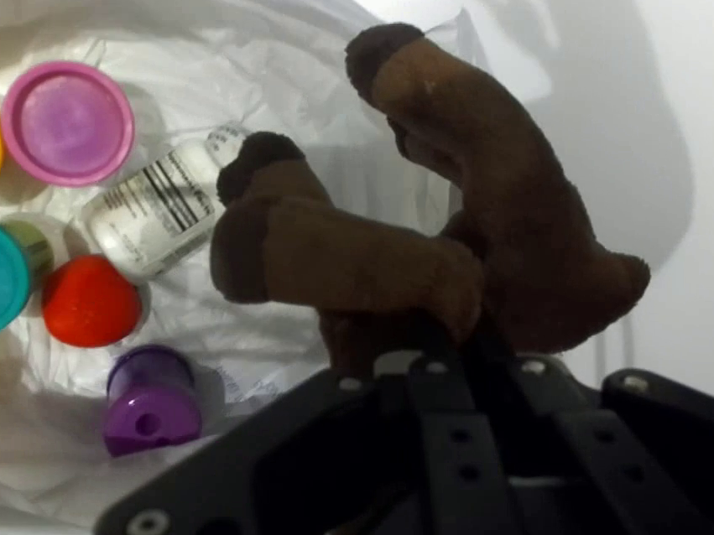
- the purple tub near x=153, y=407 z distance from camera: 292 millimeters
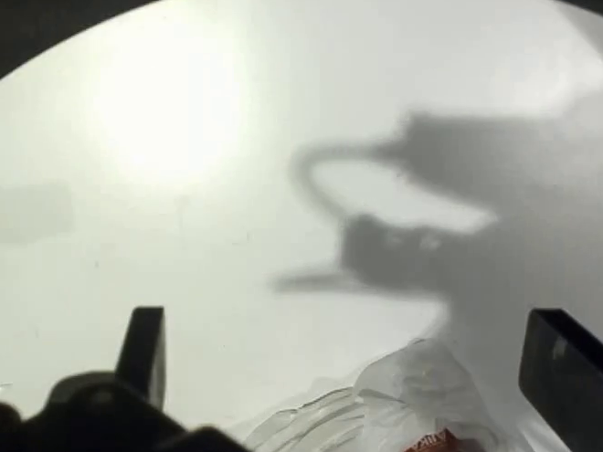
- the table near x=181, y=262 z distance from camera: 543 millimeters
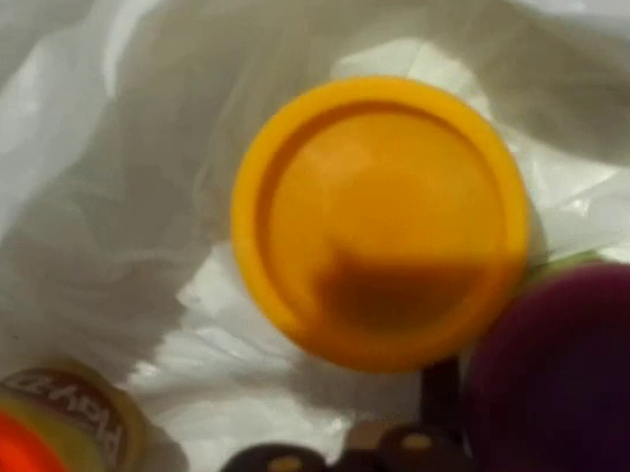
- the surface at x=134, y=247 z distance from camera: 206 millimeters
